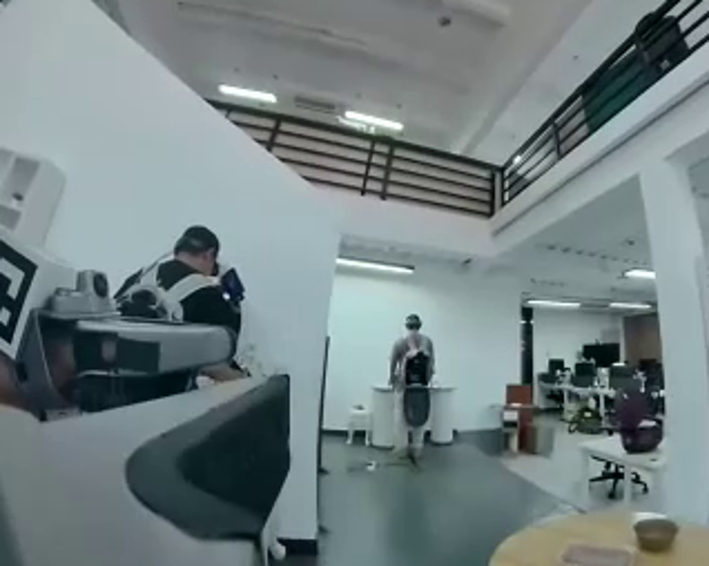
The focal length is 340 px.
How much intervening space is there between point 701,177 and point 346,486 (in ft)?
14.702

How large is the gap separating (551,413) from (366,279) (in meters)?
5.686

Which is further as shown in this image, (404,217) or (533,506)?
(404,217)

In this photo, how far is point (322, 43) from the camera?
6.038 metres

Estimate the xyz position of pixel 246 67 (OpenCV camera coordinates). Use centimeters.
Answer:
(-278.7, -466.0, 720.5)

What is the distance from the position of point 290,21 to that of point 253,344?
625.1cm

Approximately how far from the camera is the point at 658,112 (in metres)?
1.416

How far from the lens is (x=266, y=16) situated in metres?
5.544

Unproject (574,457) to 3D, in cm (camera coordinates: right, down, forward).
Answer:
(279.1, 261.7, 388.7)

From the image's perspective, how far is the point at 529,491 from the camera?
2.843 metres

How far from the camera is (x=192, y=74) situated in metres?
7.701

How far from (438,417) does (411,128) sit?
21.675 feet

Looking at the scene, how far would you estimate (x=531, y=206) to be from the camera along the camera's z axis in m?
3.175

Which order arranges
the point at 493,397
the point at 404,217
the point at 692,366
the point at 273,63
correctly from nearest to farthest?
the point at 692,366 → the point at 404,217 → the point at 493,397 → the point at 273,63

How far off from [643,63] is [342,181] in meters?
3.662

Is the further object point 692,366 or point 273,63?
point 273,63

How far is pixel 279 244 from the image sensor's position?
220.8 cm

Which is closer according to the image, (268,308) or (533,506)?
(268,308)

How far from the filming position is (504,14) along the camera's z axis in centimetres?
423.4

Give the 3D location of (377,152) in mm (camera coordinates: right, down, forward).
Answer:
(246, -1750, 4475)

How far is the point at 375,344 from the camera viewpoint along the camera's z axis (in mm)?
5188

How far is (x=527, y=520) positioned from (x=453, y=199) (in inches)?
150.38

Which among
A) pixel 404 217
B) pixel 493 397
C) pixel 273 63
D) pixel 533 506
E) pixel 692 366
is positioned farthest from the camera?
pixel 273 63
